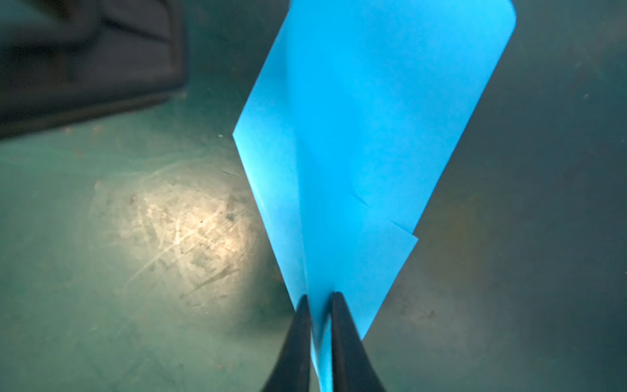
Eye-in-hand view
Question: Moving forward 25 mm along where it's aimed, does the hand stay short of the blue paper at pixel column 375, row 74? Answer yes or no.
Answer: Yes

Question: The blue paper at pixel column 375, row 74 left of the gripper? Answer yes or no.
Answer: No

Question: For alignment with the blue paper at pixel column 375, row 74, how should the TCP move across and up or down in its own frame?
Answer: 30 mm right, 84 mm up

